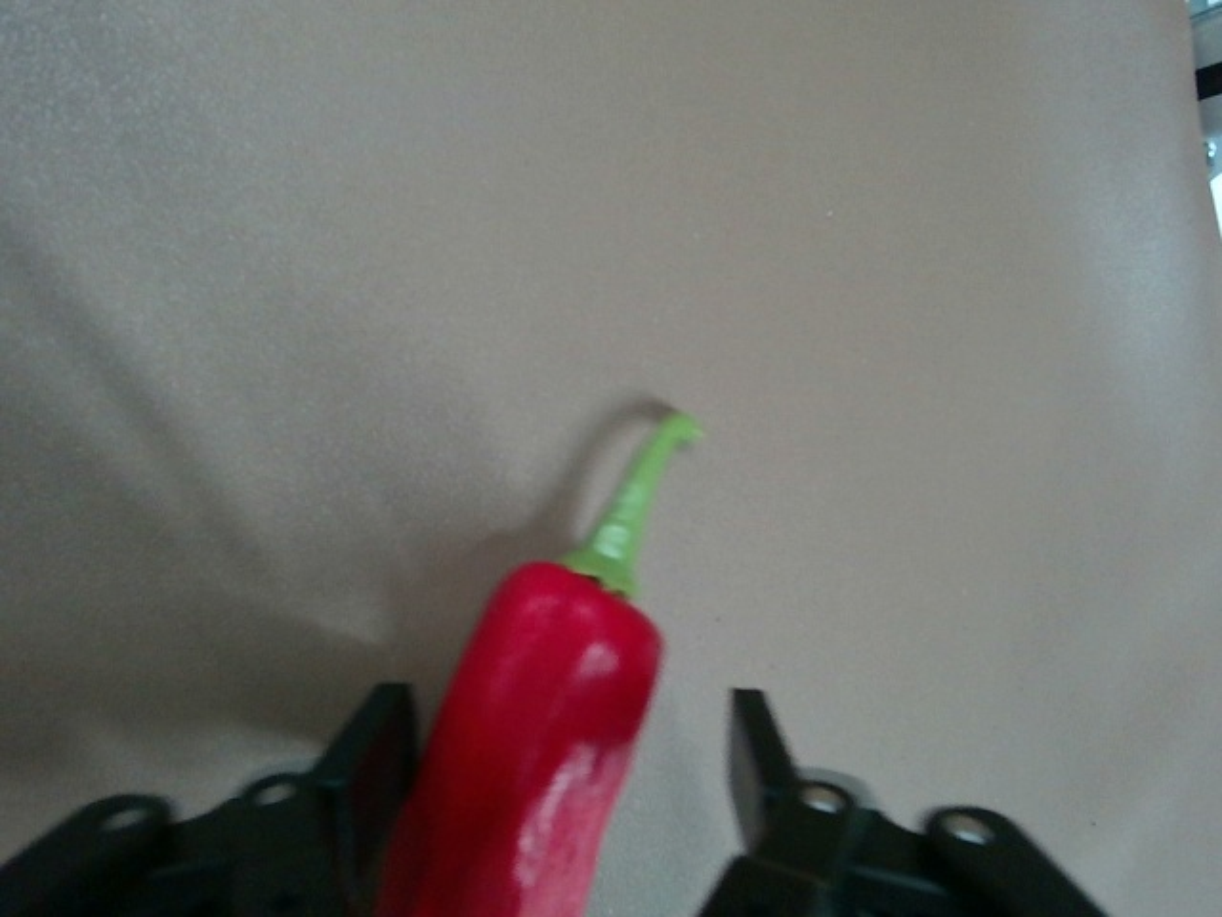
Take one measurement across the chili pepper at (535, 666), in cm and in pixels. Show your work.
Physical span ~ 3.6 cm
Edge pixels: (468, 645), (648, 702)
Span in the image = sqrt((648 - 468)**2 + (702 - 645)**2) = 189 px
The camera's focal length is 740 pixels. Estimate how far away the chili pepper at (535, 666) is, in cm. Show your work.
Distance from the camera = focal length * physical span / span in the image = 740 * 3.6 / 189 = 14.1 cm
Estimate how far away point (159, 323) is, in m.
0.129
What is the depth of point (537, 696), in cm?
13.0
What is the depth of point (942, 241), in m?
0.221
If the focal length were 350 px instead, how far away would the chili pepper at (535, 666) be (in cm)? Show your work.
Distance from the camera = focal length * physical span / span in the image = 350 * 3.6 / 189 = 6.7 cm
